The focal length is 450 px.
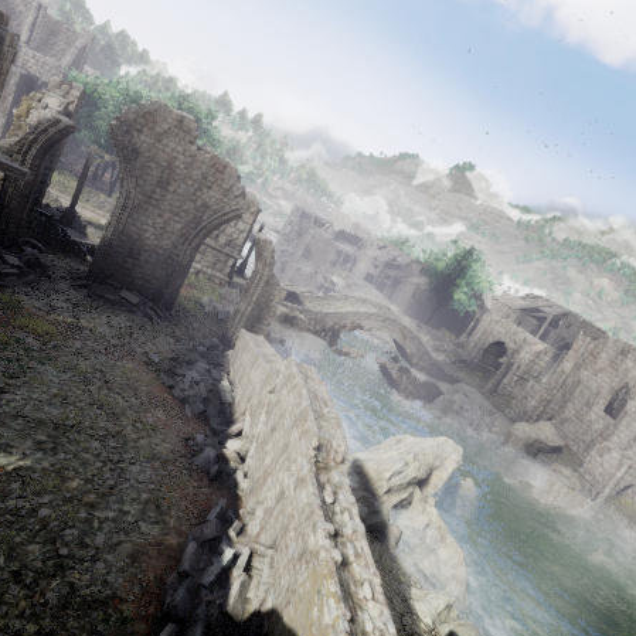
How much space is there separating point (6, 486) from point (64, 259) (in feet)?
50.9

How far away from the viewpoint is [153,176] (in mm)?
18512

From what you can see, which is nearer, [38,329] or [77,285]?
[38,329]

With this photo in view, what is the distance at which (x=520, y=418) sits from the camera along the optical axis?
123 ft

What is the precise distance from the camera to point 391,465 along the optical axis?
16365 mm

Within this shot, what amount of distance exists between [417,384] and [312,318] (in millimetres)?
11033

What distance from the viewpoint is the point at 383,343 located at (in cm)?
5441

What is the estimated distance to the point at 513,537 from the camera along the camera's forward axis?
71.7 ft

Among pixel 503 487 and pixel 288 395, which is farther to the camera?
pixel 503 487

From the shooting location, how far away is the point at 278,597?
257 inches

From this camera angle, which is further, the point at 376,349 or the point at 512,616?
the point at 376,349

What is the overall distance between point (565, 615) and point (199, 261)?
90.4ft

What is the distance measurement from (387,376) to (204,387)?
26.8m

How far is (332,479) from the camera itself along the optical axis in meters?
7.85

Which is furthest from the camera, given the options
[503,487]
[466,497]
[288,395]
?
[503,487]

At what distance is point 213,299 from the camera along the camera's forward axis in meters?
26.7

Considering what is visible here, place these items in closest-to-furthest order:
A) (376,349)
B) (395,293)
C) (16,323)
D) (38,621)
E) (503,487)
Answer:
(38,621), (16,323), (503,487), (376,349), (395,293)

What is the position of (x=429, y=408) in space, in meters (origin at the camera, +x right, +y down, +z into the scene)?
(9.18, 7.43, 35.71)

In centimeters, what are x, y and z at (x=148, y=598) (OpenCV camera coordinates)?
(-257, 431, 706)

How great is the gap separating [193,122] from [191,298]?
9.84m

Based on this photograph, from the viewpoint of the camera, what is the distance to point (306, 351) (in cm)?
3216

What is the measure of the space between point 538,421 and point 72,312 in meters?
35.6

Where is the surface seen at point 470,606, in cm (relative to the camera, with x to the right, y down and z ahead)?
(518, 978, 1439)
